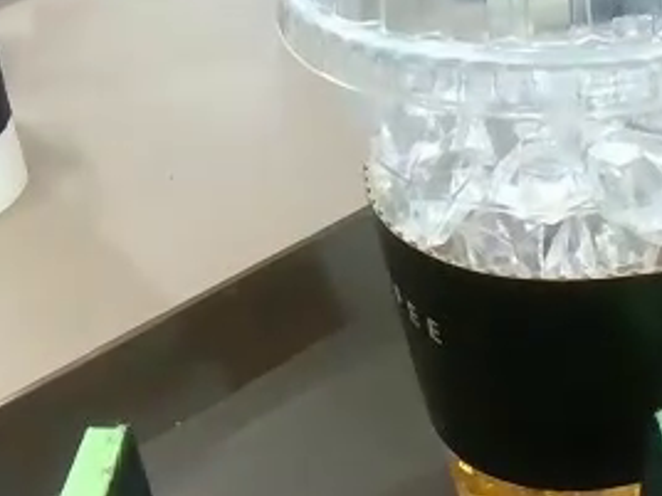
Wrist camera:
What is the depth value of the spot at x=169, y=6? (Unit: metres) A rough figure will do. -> Around 0.56 m.
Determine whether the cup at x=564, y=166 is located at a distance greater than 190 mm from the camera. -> No.
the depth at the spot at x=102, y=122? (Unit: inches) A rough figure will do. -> Around 18 in.
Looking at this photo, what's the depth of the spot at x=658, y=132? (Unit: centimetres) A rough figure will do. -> Around 12 cm.
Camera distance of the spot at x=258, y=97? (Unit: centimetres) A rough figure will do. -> Around 44 cm.
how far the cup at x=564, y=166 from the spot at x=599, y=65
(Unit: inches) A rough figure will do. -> Around 1 in.
